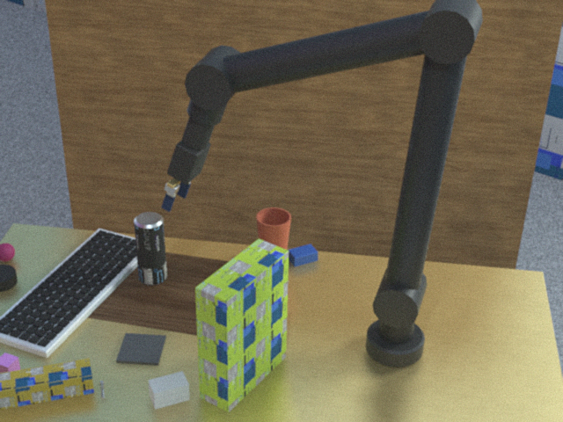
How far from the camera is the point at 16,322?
1568mm

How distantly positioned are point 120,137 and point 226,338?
90.2cm

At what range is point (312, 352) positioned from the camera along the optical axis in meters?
1.539

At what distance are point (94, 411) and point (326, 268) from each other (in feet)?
1.783

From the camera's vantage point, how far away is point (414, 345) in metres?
1.506

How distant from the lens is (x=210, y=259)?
1.765 meters

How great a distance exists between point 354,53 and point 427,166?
19.9cm

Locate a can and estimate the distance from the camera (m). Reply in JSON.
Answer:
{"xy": [150, 248], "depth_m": 1.642}

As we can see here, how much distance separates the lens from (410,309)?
56.93 inches

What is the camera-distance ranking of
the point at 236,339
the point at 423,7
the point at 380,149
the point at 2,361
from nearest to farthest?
the point at 236,339 < the point at 2,361 < the point at 423,7 < the point at 380,149

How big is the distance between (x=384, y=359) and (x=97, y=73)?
0.963 meters

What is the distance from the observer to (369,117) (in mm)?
1998

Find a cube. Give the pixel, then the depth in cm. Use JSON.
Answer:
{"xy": [9, 363], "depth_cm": 146.4}

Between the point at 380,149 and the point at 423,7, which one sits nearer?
the point at 423,7

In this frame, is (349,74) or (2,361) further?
(349,74)

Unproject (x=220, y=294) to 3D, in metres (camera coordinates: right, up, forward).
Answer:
(-0.089, -0.121, 1.314)

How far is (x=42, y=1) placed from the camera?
218.79 inches

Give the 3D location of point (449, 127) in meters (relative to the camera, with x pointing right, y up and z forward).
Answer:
(0.241, 0.119, 1.298)

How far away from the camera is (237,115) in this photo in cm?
204.0
